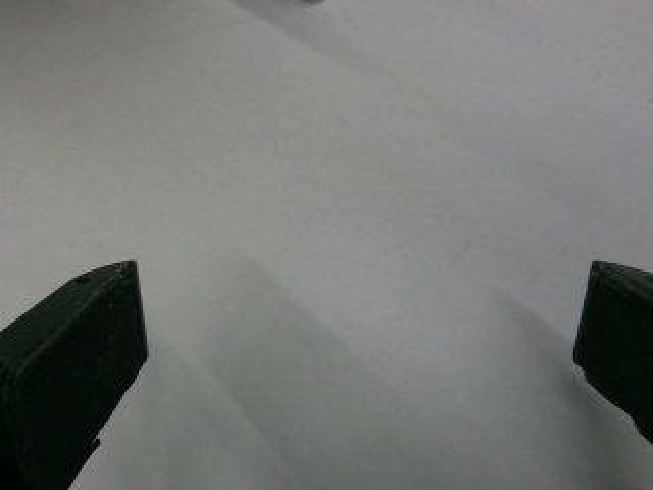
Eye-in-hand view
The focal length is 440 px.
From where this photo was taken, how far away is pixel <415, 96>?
0.15 m
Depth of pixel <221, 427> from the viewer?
0.10 m
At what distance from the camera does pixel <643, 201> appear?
0.13 m
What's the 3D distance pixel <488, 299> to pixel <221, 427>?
0.07 m
